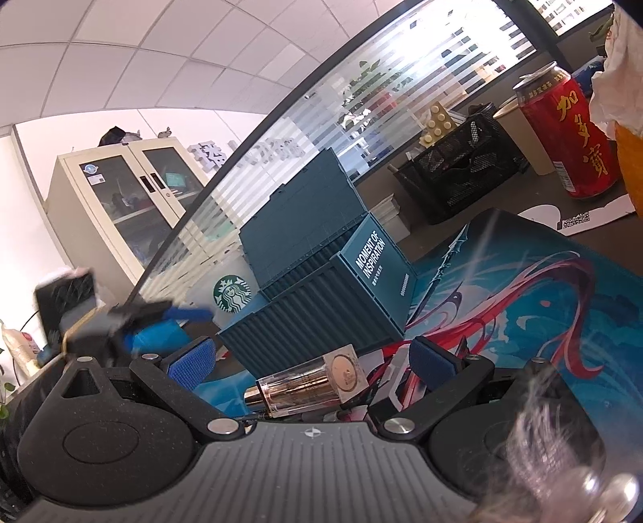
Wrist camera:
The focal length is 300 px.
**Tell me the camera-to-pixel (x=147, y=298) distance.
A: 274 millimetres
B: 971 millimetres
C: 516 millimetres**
B

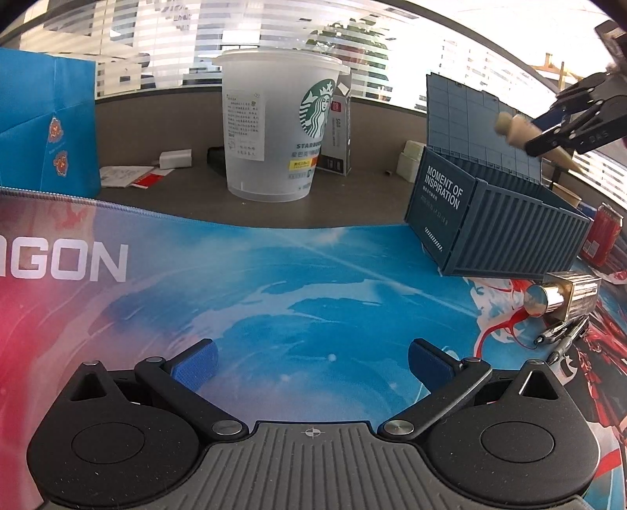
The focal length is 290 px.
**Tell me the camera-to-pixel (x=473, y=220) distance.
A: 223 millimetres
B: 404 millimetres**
A

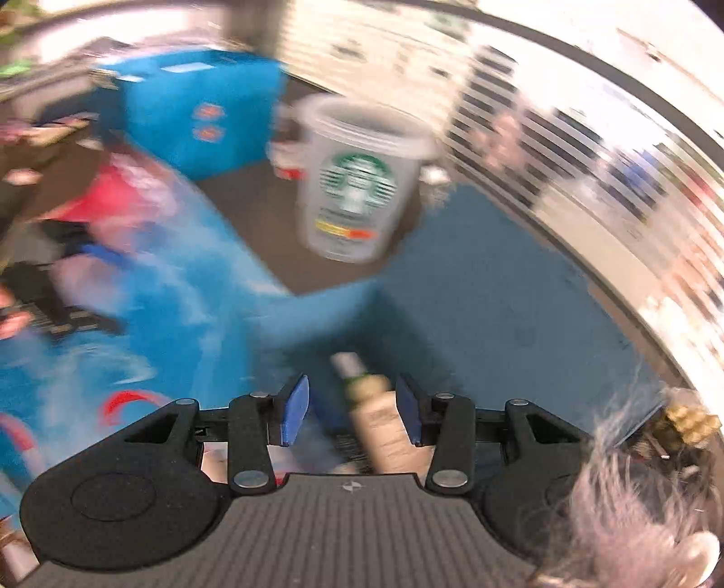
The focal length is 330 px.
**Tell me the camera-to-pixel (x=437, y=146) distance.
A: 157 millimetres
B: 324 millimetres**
B

